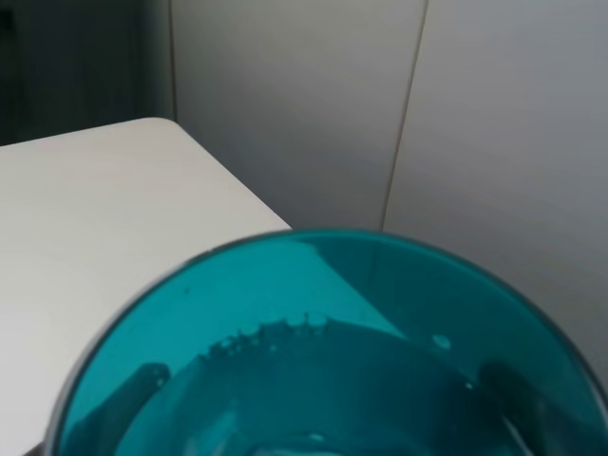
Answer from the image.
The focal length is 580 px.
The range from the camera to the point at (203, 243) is 40.9 centimeters.
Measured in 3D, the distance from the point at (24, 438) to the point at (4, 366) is 5.0 centimeters.
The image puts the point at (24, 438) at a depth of 28.9 centimeters.
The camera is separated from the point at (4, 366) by 32.0 centimeters.
